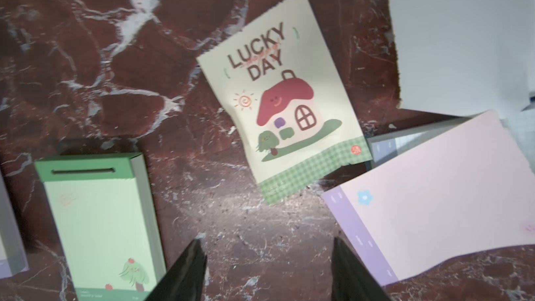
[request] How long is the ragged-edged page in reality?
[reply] 12.5 centimeters.
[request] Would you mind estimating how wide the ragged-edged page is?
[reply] 8.9 centimeters.
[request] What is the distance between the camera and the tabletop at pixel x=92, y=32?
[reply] 18.2 centimeters.
